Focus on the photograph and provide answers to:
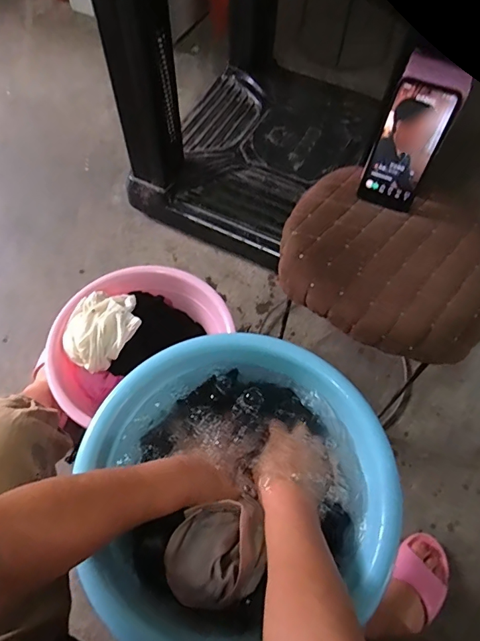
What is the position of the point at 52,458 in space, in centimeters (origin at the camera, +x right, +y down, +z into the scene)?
(-22.3, 16.3, 51.5)

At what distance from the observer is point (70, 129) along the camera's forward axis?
1.321 metres

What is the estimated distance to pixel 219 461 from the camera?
0.510 m

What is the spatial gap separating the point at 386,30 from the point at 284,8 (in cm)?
39.6

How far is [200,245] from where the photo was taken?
1.125 m

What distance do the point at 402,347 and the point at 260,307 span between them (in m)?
0.518

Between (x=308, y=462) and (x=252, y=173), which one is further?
(x=252, y=173)

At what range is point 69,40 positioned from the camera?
143.4 centimetres

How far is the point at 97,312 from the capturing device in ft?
2.724

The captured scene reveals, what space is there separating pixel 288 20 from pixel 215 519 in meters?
1.599

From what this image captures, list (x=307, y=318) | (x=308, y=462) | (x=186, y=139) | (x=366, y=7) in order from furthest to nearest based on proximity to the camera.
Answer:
(x=366, y=7) > (x=186, y=139) > (x=307, y=318) > (x=308, y=462)

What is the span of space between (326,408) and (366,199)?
0.305m

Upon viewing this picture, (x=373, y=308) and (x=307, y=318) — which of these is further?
(x=307, y=318)

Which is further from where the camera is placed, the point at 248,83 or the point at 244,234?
the point at 248,83

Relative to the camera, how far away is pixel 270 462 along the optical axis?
20.53 inches

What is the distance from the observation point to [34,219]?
1136 mm

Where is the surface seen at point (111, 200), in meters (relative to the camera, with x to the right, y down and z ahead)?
(-0.345, -0.324, 1.168)

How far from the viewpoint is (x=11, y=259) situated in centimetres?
108.7

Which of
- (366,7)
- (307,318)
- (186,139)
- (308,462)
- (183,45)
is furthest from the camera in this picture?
(183,45)

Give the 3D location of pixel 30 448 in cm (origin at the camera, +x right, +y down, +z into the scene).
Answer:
(-23.8, 14.5, 49.3)

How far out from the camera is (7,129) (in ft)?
4.235

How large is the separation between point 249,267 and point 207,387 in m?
0.577

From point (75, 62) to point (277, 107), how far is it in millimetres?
697
